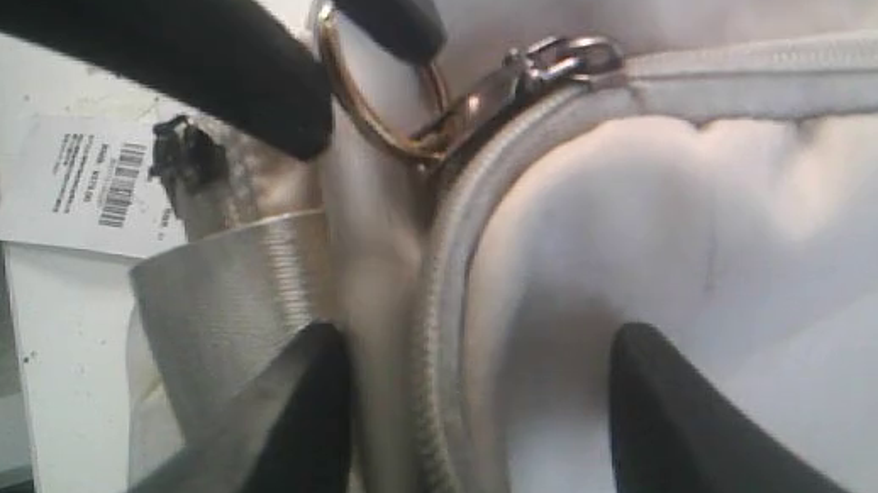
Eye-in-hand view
**Question:** Would moving the gripper 0.4 meters in its pointing direction leave it still before the barcode label?
**Answer:** no

**Question:** Where's the barcode label relative to the claw, left or right?
**Answer:** left

